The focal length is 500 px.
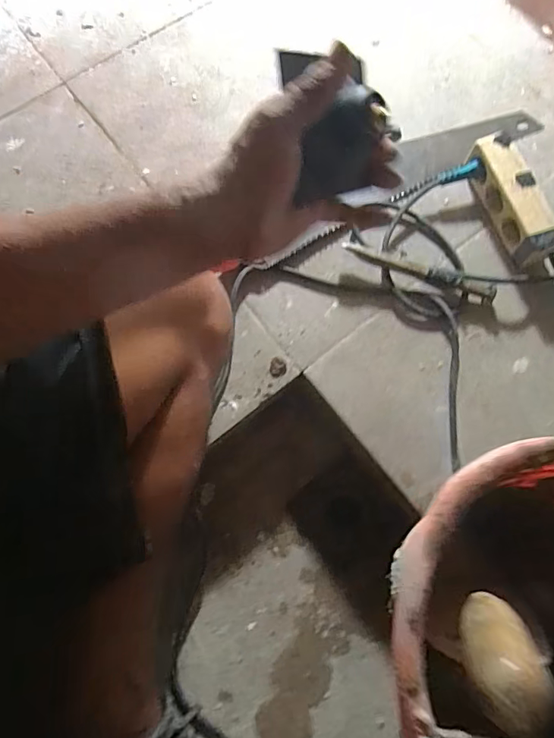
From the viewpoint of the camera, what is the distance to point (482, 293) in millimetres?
573

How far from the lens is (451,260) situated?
0.606 m

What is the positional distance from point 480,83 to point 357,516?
604mm

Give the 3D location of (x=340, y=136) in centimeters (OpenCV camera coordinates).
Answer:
(4.2, -15.5, 31.7)

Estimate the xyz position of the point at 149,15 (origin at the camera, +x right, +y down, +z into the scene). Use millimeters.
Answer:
(-224, -623, 826)

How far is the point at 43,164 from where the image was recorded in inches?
24.46

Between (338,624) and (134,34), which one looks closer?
(338,624)

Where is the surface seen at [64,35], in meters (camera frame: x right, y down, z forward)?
(-0.295, -0.465, 0.659)

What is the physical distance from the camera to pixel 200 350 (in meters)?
0.440

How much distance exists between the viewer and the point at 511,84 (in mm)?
650

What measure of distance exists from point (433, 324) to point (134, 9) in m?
0.734

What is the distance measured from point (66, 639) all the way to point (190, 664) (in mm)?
166

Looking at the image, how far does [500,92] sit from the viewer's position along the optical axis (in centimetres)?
64.9

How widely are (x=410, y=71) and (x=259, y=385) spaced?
0.492m

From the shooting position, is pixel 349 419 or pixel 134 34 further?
pixel 134 34

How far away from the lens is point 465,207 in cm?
61.1

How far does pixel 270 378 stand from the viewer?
1.844 feet

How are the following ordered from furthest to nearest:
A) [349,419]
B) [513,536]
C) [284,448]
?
1. [284,448]
2. [349,419]
3. [513,536]

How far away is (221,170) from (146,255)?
7.3 cm

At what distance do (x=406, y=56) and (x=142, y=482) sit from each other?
2.166ft

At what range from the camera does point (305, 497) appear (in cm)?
62.2

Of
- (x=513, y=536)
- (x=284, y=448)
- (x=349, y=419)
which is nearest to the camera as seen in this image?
(x=513, y=536)
